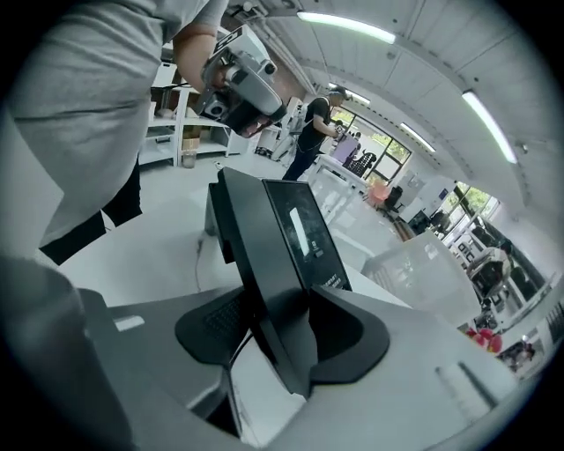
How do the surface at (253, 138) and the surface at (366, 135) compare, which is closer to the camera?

the surface at (253, 138)

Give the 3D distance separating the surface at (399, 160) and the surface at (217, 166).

about 20.4 feet

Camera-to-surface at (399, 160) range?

about 12.9 feet

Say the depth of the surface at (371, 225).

about 9.0 feet

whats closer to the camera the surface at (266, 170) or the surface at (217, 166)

the surface at (217, 166)

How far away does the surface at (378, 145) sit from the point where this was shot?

about 13.3 feet

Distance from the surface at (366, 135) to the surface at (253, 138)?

about 14.3 feet

